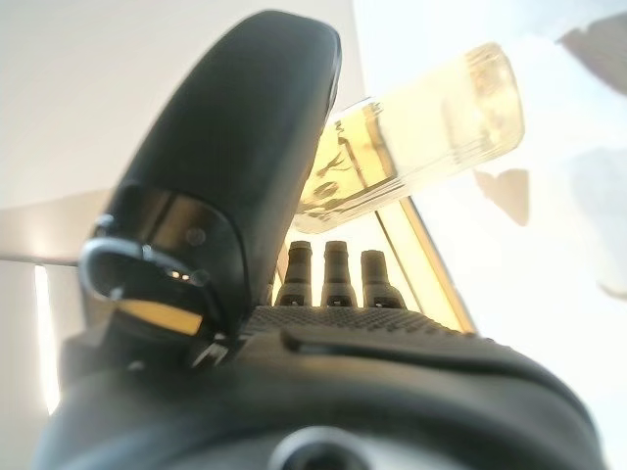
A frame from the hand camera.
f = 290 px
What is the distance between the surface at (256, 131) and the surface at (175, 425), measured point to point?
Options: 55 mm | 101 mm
55 mm
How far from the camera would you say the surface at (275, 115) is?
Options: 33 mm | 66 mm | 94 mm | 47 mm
66 mm
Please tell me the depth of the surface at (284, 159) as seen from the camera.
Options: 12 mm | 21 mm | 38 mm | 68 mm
68 mm
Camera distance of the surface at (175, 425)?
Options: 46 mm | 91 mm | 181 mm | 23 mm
46 mm
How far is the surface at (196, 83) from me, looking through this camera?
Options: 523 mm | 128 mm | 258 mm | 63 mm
63 mm
